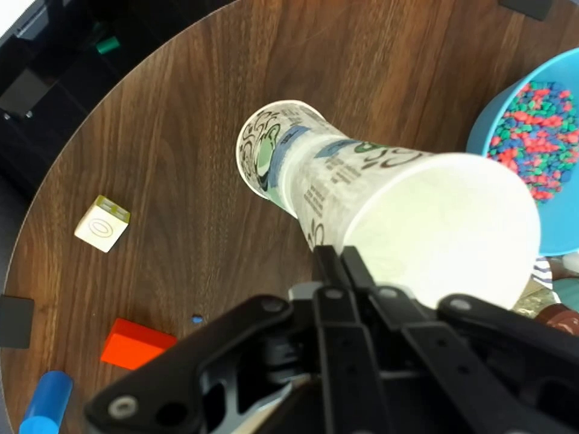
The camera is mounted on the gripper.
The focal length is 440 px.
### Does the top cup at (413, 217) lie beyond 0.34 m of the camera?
No.

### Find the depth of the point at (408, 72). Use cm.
40.1 cm.

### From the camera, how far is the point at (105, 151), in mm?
353 mm.

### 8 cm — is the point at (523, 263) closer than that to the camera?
No.

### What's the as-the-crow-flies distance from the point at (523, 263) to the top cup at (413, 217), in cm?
4.7 cm.

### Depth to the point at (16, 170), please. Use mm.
1284 mm.

